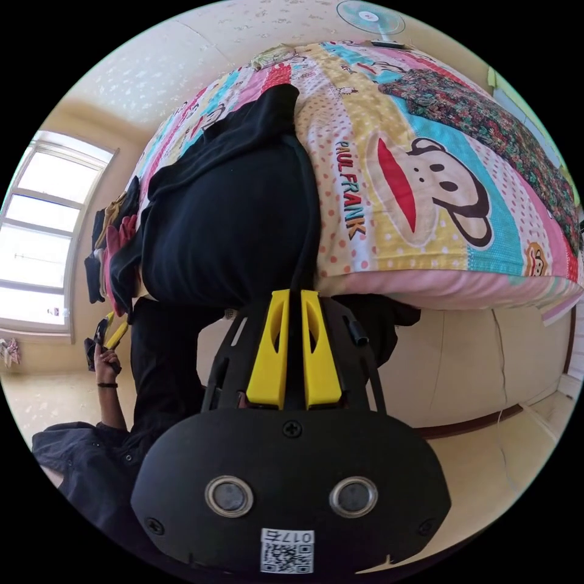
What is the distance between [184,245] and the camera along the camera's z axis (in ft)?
0.910

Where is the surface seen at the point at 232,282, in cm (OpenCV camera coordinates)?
(-9.5, -2.5, 25.6)

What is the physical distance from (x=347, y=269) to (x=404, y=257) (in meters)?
0.069

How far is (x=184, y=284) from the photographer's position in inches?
11.81

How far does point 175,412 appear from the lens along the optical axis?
320mm

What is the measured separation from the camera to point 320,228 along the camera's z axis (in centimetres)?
20.0

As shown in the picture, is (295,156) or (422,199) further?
(295,156)

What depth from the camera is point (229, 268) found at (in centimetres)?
25.0

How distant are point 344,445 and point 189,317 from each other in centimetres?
56.9

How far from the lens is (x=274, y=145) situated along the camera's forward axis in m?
0.228

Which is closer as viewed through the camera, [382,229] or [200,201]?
[382,229]

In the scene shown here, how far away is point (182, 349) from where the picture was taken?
1.434ft

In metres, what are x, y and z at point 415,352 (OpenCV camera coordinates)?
(0.589, 0.258, 0.666)

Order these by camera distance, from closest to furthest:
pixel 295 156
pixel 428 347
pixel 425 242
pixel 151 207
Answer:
pixel 425 242 → pixel 295 156 → pixel 151 207 → pixel 428 347

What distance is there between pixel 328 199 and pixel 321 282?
0.358ft

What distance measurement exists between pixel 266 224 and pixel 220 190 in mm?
134

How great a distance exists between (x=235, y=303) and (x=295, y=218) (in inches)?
6.94

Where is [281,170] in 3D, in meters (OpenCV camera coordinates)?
(-0.016, -0.194, 0.217)

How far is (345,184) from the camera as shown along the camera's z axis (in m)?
0.189

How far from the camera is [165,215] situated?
32.7 centimetres

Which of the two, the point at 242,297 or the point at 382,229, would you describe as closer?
the point at 382,229

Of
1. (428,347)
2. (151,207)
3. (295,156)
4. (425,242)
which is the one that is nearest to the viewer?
(425,242)

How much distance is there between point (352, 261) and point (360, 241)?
0.026 m
